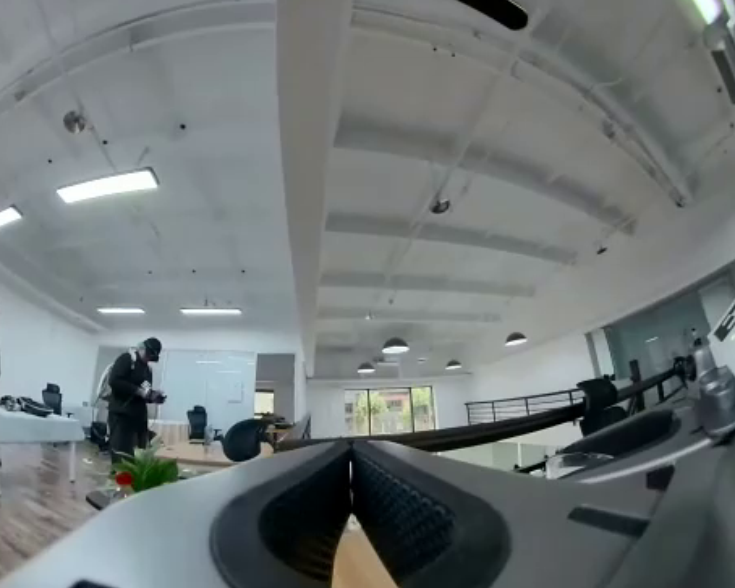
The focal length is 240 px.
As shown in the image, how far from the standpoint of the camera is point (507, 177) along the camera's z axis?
2.927 metres

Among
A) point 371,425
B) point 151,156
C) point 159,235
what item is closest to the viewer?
point 151,156

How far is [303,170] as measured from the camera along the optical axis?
1117 millimetres

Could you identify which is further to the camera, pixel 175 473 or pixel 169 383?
pixel 169 383

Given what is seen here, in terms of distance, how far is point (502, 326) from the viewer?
751.8 cm

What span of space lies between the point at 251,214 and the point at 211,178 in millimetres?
831

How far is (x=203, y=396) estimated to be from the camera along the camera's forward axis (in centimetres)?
479.2

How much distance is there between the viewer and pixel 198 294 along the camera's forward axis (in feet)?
18.093

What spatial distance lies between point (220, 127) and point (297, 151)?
2.141 m

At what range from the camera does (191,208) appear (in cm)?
316.8

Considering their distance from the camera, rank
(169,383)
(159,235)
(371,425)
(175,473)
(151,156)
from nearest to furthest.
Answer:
(175,473)
(151,156)
(159,235)
(169,383)
(371,425)

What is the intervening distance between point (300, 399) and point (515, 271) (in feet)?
20.311

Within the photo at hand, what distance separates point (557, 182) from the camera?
307.7 centimetres

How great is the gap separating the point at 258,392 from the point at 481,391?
23.942 feet

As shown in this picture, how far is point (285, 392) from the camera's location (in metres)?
5.666

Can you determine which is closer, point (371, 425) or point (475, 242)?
point (475, 242)

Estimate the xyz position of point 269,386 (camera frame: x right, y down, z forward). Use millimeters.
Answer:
(-2483, 2312, 5614)

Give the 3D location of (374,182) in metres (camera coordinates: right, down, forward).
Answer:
(0.109, -1.537, 3.270)

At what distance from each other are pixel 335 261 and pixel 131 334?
5712mm

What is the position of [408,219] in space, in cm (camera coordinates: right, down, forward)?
(67.5, -122.4, 396.8)

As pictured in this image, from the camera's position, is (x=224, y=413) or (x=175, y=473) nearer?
(x=175, y=473)

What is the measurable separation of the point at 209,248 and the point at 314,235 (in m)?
3.634

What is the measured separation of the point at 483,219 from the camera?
395.8 cm
